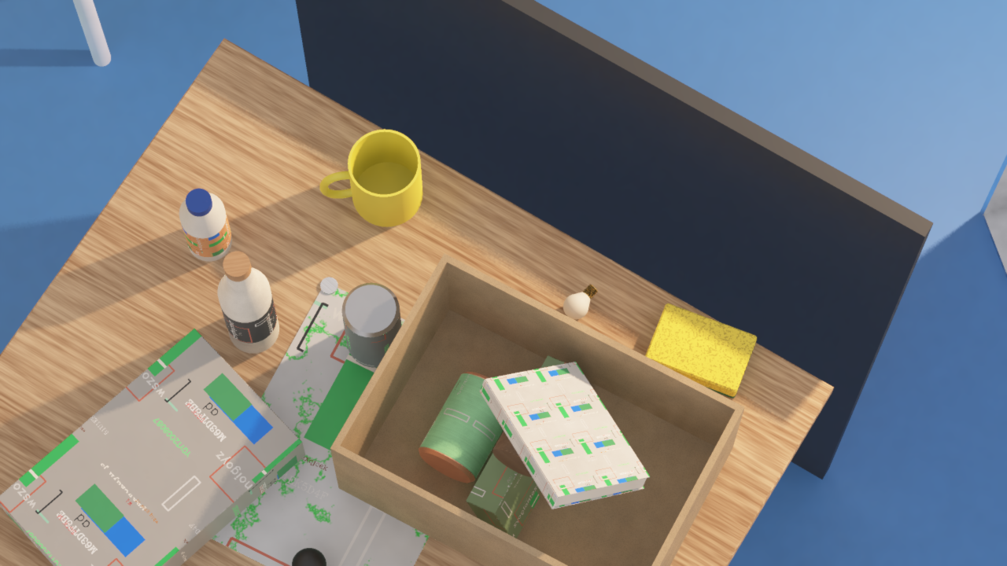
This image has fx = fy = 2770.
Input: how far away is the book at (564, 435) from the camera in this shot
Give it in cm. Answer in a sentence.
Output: From the viewpoint of this photo, the book at (564, 435) is 303 cm away.
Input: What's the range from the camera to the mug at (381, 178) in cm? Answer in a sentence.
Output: Looking through the camera, the mug at (381, 178) is about 333 cm away.
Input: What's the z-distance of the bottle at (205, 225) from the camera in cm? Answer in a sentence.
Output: The camera depth at the bottle at (205, 225) is 320 cm.
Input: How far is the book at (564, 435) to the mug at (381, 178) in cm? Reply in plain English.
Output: Straight-line distance, the book at (564, 435) to the mug at (381, 178): 47 cm.
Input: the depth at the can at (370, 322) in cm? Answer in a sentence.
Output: The can at (370, 322) lies at roughly 315 cm from the camera.
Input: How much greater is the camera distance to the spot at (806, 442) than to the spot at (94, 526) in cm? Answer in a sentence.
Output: Depth-wise, the spot at (806, 442) exceeds the spot at (94, 526) by 88 cm.
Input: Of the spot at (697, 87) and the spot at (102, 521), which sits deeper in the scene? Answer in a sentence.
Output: Of the two, the spot at (697, 87) and the spot at (102, 521), the farther is the spot at (697, 87).
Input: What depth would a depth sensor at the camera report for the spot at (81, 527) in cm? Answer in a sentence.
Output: From the viewpoint of this photo, the spot at (81, 527) is 313 cm away.
